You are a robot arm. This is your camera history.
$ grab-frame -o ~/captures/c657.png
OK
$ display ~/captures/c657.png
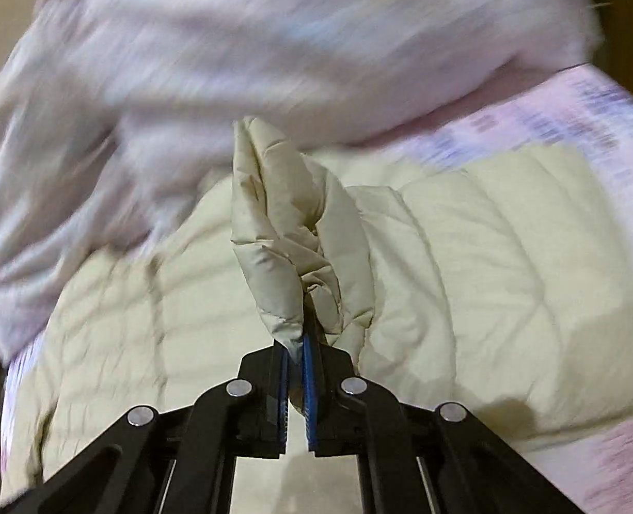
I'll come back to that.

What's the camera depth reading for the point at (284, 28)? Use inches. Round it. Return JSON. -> {"estimate_in": 9}
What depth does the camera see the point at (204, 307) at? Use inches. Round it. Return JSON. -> {"estimate_in": 11}
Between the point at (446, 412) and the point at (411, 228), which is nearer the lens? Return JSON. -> {"estimate": "point at (446, 412)"}
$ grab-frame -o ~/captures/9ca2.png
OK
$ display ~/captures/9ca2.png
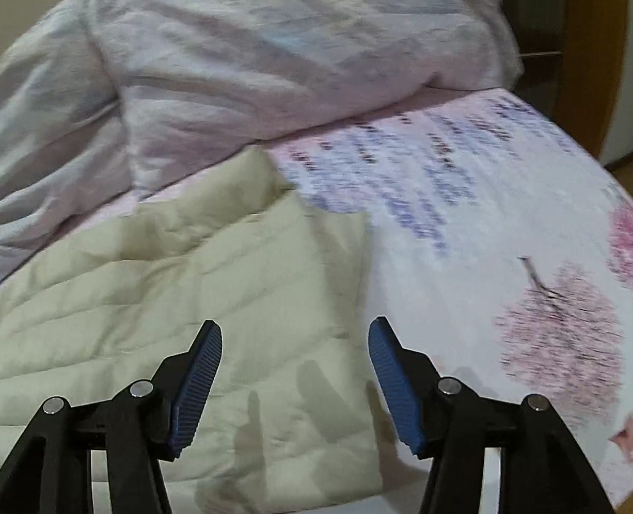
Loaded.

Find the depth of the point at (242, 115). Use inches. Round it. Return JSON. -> {"estimate_in": 14}
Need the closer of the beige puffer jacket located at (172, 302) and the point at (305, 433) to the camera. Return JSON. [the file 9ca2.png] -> {"estimate": "point at (305, 433)"}
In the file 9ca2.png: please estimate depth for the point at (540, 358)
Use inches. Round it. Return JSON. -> {"estimate_in": 7}
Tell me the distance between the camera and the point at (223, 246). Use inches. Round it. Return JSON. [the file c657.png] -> {"estimate_in": 12}
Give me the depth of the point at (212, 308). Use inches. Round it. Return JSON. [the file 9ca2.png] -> {"estimate_in": 9}
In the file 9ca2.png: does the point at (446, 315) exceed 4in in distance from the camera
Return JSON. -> {"estimate": true}
